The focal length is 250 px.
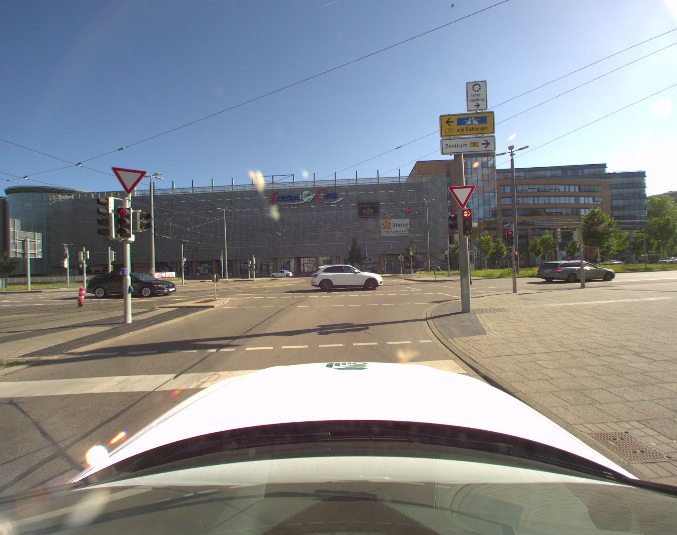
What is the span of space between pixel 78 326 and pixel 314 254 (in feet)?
186

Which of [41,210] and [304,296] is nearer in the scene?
[304,296]

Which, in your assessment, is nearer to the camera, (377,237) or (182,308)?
(182,308)

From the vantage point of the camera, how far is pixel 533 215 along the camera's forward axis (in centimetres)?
6659

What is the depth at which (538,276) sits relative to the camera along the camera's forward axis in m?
18.3

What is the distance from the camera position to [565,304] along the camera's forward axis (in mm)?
8232

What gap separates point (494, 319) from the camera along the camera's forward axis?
6664 mm

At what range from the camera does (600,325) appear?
540 centimetres

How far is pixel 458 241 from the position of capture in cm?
5417

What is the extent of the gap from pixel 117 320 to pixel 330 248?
56.1 m

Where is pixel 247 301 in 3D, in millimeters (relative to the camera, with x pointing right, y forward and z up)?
(-4304, 11393, -1583)

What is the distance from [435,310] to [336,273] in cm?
796

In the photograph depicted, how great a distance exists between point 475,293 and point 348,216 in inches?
2028

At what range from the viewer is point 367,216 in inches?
2448

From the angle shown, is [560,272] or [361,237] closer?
[560,272]

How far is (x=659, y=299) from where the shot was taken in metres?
8.22

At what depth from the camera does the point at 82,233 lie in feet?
218

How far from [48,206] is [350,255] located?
8226 centimetres

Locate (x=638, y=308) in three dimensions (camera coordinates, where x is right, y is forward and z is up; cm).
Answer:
(817, 700, -116)

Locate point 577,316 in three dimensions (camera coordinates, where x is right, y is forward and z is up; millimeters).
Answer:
(5987, 6476, -1270)

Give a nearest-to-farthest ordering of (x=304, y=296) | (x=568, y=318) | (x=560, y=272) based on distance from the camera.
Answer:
1. (x=568, y=318)
2. (x=304, y=296)
3. (x=560, y=272)

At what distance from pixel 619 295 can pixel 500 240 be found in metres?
52.3

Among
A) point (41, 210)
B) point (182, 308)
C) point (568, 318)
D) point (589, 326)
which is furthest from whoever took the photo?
point (41, 210)
